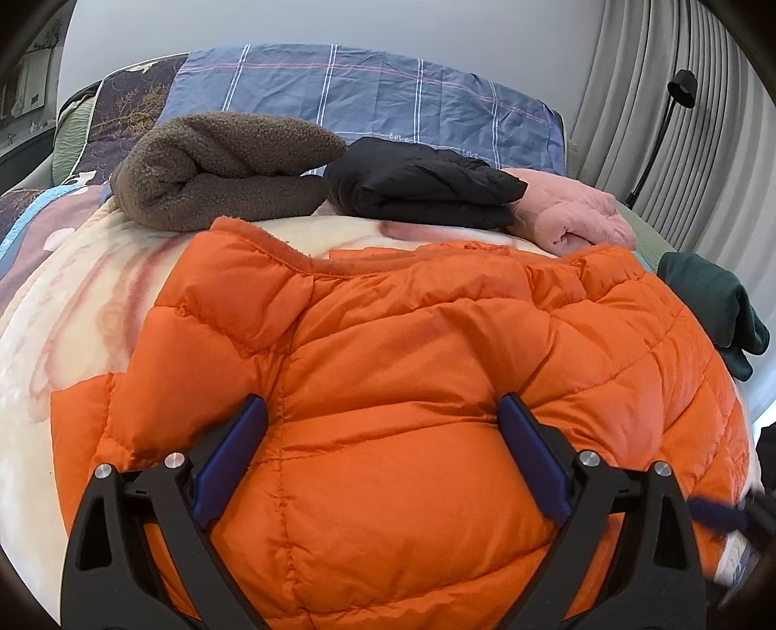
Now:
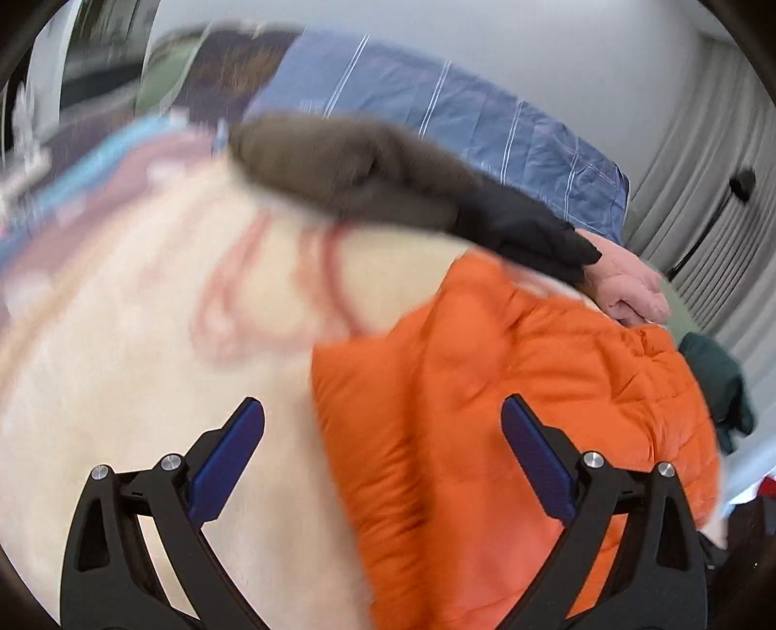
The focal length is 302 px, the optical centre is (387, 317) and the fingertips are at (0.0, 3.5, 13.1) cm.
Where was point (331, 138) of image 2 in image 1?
[139, 148]
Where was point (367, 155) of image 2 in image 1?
[173, 153]
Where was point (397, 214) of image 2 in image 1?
[237, 211]
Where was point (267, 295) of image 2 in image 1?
[75, 342]
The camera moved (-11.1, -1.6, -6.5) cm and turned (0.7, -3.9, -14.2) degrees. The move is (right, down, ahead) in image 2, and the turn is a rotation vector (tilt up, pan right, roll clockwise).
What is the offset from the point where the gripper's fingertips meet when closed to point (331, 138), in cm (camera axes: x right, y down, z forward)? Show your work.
Match in image 1: (139, 148)
Lens distortion: too large to triangulate
Depth by eye ≈ 24.1 cm
Right of the camera ≈ -5.2 cm
Down from the camera ≈ -16.7 cm
From the fingertips = (right, down, depth) − fingertips = (-5.2, -16.7, 24.1) − (0.0, 3.5, 13.1) = (-5.2, -20.2, 11.0) cm
Would closing now pinch that exact spot? no
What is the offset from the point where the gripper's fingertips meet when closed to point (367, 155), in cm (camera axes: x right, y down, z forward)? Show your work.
Match in image 1: (173, 153)
Lens distortion: too large to triangulate
Depth by eye ≈ 27.4 cm
Right of the camera ≈ -2.0 cm
Down from the camera ≈ -16.4 cm
From the fingertips = (right, down, depth) − fingertips = (-2.0, -16.4, 27.4) − (0.0, 3.5, 13.1) = (-2.0, -19.9, 14.3) cm
Would closing now pinch that exact spot? no
